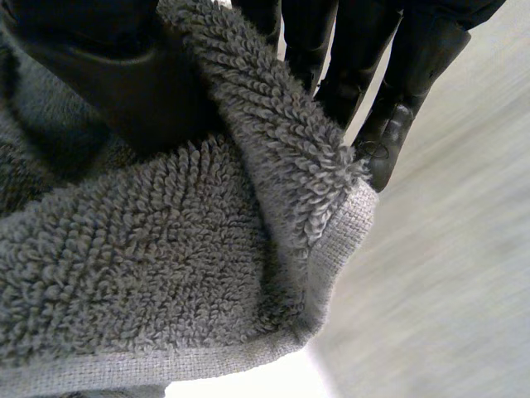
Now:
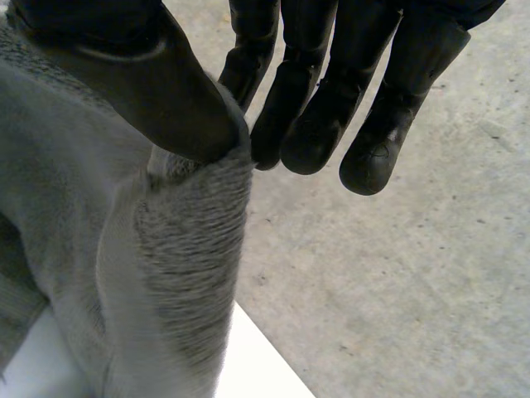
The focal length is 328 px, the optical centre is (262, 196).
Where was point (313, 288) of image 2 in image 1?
[405, 365]
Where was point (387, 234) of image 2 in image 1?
[516, 330]
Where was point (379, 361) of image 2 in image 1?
out of view
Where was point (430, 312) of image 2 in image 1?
out of view
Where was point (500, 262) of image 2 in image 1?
out of view
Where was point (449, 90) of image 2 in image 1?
out of view
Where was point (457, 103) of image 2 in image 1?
out of view
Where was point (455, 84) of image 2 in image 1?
out of view
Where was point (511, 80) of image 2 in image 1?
out of view
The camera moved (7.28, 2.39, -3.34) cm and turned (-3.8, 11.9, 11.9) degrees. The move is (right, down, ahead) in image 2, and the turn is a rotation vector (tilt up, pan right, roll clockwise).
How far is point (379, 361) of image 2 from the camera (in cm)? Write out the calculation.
Match in image 1: out of view, so can't triangulate
Depth by eye ≈ 59.9 cm
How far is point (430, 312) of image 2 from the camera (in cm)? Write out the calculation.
Match in image 1: out of view, so can't triangulate
Depth by eye ≈ 57.8 cm
